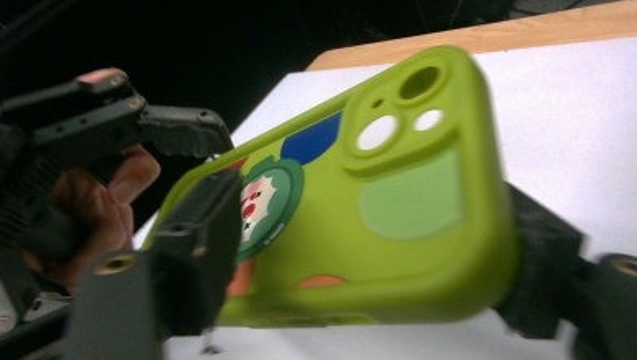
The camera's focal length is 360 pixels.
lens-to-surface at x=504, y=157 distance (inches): 11.4
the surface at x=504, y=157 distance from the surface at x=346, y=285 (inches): 10.2
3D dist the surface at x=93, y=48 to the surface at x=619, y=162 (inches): 46.1
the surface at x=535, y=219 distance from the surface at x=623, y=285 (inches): 0.7
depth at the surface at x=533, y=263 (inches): 2.6
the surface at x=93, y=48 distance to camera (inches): 38.4
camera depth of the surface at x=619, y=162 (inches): 9.3
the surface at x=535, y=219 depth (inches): 2.7
